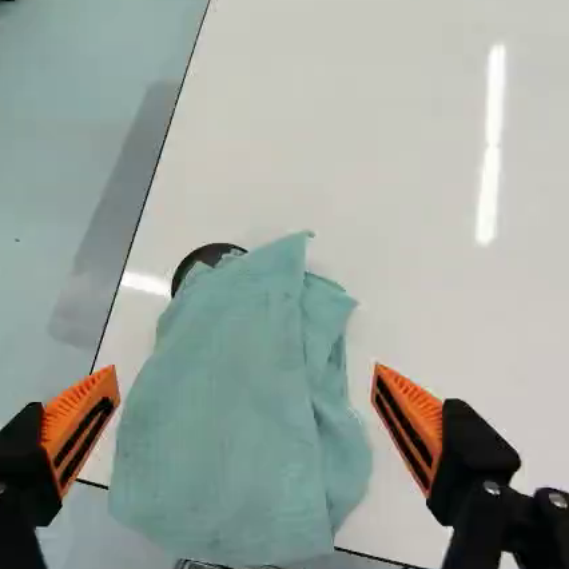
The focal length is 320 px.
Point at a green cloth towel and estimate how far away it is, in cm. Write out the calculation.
Pixel: (242, 466)
Edges: (239, 257), (239, 564)
Size in pixels = 564 − 257 = 307 px
Actual size ≈ 22.1 cm
Depth = focal length × actual size / size in pixels = 320 × 22.1 / 307 = 23.0 cm
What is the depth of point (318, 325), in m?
0.251
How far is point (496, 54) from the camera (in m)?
0.351
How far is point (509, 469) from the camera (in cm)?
9.9
